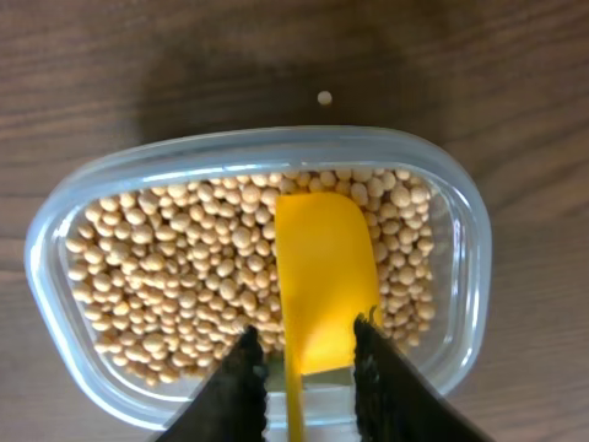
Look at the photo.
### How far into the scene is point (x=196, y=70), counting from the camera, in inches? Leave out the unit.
7.0

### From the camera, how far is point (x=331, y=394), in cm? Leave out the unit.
16.8

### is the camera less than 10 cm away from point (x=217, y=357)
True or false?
False.

